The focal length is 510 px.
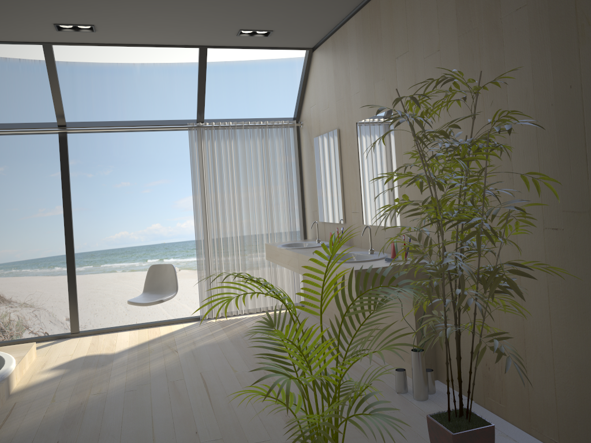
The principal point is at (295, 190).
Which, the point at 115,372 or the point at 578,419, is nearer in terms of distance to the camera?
the point at 578,419

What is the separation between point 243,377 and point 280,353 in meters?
0.56

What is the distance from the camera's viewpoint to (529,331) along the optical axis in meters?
2.50

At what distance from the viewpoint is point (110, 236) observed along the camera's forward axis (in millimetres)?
14875

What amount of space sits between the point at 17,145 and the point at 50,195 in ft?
5.22

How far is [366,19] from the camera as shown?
401 centimetres

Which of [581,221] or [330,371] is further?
[330,371]

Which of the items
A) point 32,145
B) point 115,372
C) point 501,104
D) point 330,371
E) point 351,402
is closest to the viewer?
point 351,402

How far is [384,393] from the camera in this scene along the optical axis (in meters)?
3.17

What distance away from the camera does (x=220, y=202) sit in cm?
548

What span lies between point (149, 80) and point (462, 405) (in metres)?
14.7

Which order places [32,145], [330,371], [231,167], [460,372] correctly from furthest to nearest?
1. [32,145]
2. [231,167]
3. [330,371]
4. [460,372]

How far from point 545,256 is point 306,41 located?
3304 mm

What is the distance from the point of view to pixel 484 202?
6.86 ft

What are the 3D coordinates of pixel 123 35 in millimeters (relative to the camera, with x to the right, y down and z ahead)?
(-1493, -1352, 4444)

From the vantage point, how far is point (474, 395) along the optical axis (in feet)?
9.71

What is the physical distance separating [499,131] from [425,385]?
177 centimetres

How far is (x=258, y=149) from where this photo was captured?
563 centimetres

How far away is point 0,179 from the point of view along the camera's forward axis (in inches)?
537

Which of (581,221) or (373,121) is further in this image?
(373,121)

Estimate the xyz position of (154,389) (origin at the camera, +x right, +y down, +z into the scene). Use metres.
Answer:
(-0.96, 1.36, 3.50)

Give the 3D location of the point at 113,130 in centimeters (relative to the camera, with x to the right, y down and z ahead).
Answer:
(-183, -61, 514)

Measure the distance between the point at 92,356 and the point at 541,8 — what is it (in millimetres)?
4185
